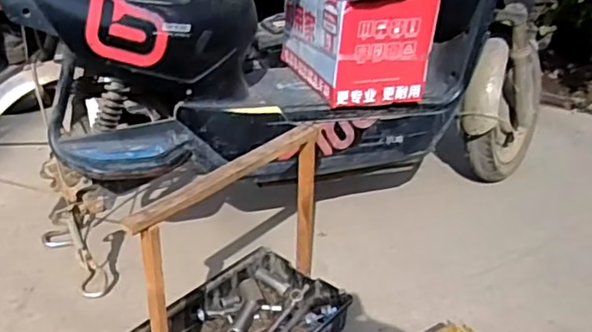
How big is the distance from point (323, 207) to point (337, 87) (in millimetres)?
416

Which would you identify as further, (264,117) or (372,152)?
(372,152)

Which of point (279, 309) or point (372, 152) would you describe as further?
point (372, 152)

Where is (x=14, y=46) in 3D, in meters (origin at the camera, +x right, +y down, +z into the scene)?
(-0.971, -0.409, 1.944)

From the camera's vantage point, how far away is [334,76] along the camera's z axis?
111.1cm

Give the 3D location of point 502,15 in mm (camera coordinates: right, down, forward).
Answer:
(421, -307, 1295)

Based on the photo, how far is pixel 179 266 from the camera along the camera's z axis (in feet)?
3.965

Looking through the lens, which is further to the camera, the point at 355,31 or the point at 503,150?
the point at 503,150

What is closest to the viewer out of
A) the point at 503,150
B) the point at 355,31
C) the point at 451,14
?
the point at 355,31

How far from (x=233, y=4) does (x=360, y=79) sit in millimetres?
281

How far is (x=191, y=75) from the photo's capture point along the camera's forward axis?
0.975 metres

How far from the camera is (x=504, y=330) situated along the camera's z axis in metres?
1.127

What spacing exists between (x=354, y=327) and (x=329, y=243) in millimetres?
256

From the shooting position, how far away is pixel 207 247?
1.280 metres

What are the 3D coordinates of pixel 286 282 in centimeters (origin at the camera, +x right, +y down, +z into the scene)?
(-2.3, 22.9, 113.3)

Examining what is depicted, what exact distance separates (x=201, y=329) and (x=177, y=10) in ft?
1.832

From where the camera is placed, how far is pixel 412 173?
1.597 metres

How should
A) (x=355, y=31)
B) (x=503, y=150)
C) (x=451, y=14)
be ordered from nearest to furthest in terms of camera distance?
(x=355, y=31) → (x=451, y=14) → (x=503, y=150)

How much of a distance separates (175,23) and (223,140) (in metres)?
0.225

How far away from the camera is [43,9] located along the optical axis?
82.9 cm

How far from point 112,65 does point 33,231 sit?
54.8 cm

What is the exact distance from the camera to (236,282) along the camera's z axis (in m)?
1.120

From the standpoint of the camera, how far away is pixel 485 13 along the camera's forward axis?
1.177 metres
